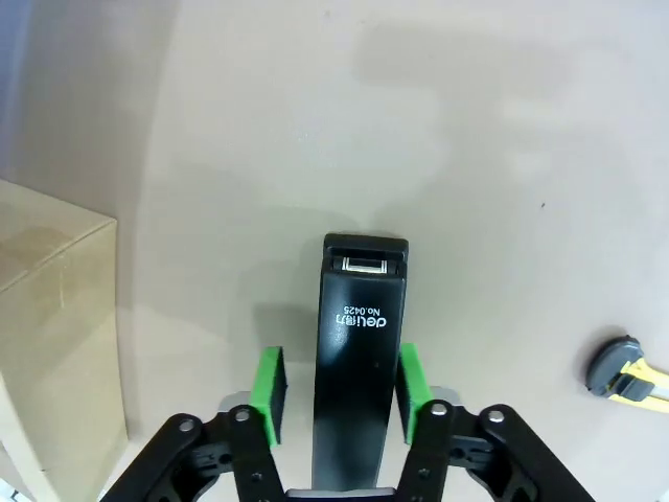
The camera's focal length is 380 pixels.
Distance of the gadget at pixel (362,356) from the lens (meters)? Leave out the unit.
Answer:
0.120
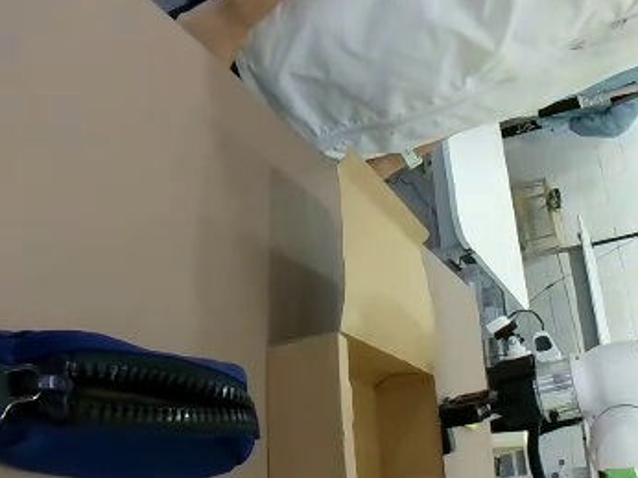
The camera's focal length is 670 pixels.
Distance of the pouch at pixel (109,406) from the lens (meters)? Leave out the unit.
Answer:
0.353
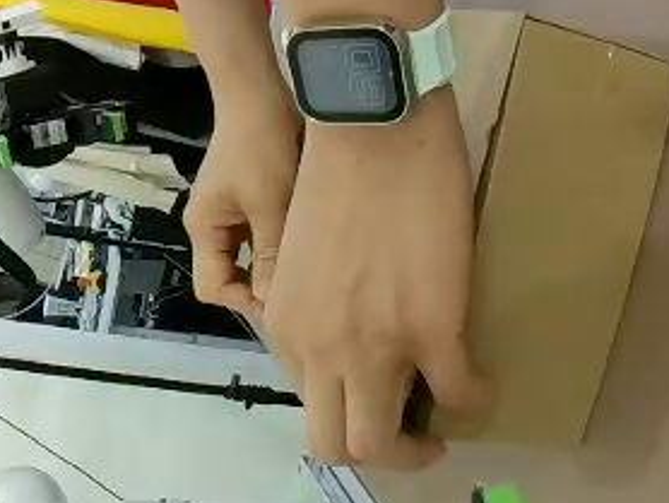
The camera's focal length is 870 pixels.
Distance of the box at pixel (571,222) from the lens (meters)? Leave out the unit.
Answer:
0.364
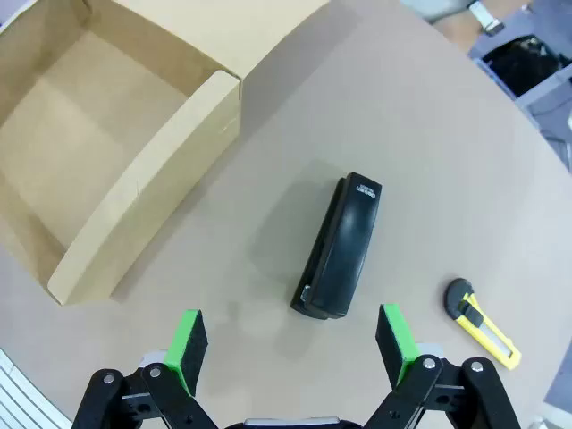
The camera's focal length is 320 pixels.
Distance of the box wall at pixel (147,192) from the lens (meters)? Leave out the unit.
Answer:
0.182
